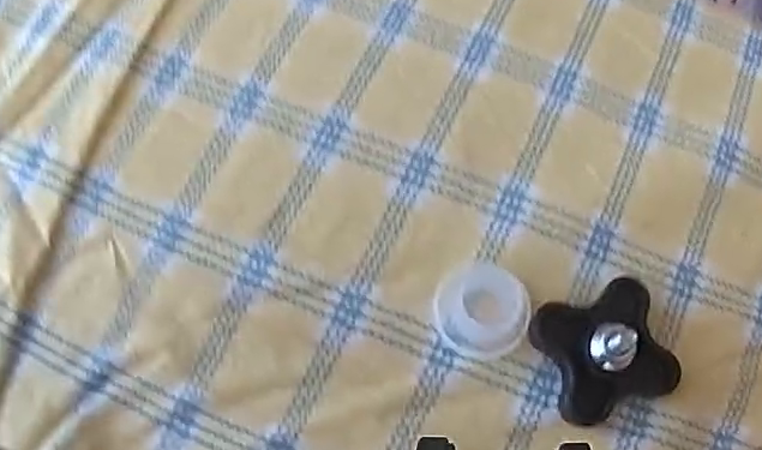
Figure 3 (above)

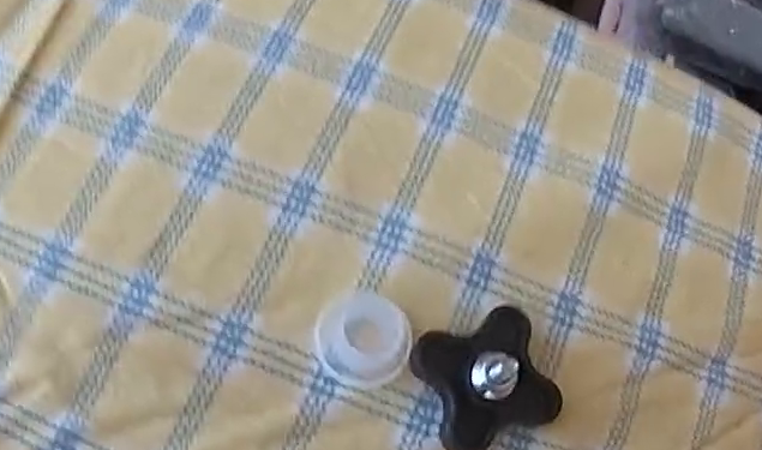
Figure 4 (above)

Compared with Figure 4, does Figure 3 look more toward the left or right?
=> left
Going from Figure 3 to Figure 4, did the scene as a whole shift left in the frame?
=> yes
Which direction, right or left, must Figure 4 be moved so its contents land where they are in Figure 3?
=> right
